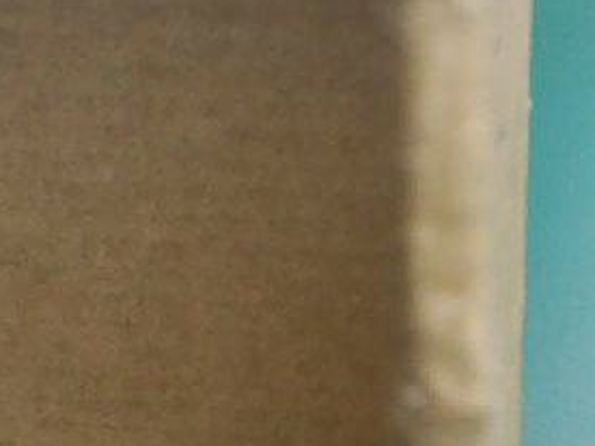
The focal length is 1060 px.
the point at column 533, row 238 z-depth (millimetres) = 493
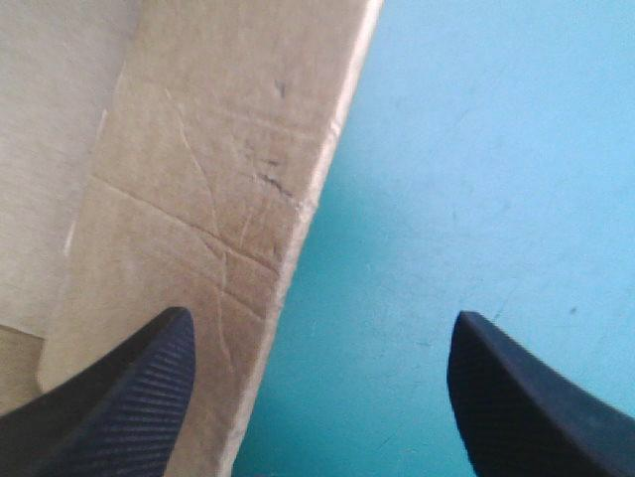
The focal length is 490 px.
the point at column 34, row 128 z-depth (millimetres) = 220
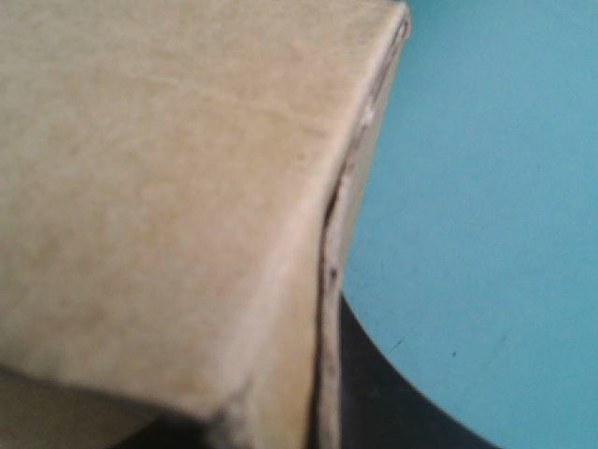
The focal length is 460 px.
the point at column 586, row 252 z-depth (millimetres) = 350
